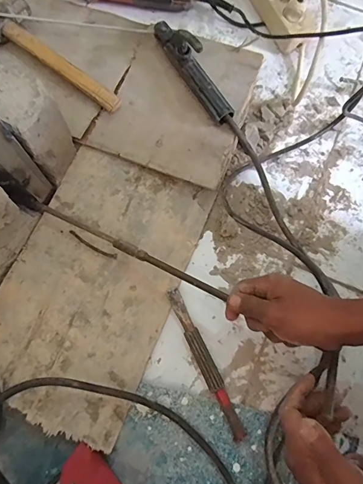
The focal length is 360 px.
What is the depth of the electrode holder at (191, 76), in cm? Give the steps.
Edge pixels: (163, 21), (230, 117)
True span ≈ 17.9 cm
Span in the image = sqrt((230 - 163)^2 + (117 - 21)^2) = 117 px
Depth = focal length * true span / span in the image = 360 * 17.9 / 117 = 55.1 cm
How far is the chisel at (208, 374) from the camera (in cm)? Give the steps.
Edge pixels: (171, 290), (242, 440)
True span ≈ 22.5 cm
Span in the image = sqrt((242 - 171)^2 + (440 - 290)^2) = 166 px
Depth = focal length * true span / span in the image = 360 * 22.5 / 166 = 48.8 cm
